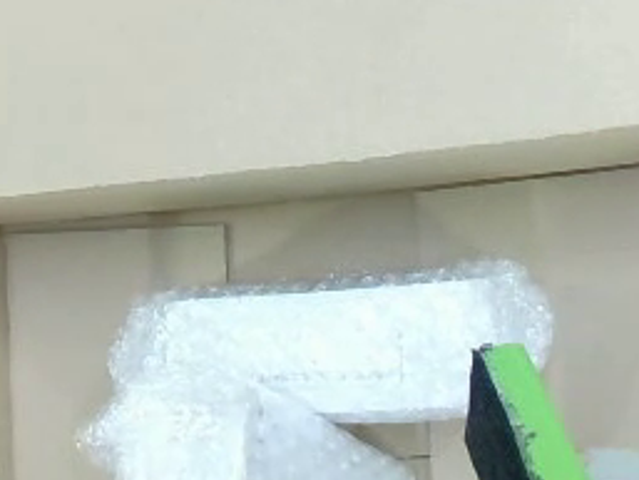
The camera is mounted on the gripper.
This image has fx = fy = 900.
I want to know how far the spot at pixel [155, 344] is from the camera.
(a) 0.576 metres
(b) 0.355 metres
(b)
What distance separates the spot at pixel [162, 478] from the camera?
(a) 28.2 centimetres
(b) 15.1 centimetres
(a)
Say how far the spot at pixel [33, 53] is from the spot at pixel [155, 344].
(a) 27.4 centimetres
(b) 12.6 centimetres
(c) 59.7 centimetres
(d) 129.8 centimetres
(b)
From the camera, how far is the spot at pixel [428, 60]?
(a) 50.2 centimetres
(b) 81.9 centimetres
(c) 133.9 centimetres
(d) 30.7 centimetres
(d)
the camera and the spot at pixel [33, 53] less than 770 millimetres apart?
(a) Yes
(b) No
(a)
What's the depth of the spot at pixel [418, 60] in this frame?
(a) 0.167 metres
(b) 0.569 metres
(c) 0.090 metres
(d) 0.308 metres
(d)
